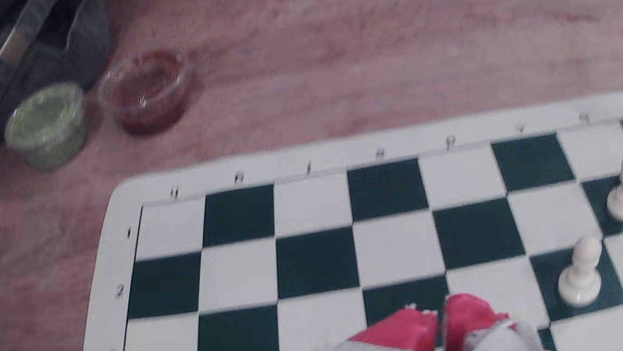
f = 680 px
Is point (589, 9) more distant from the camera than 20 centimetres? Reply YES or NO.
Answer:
YES
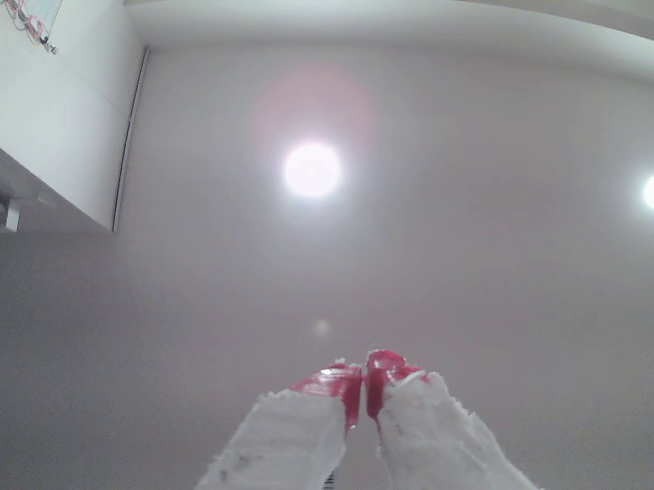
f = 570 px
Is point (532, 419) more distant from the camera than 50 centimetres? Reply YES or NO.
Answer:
YES
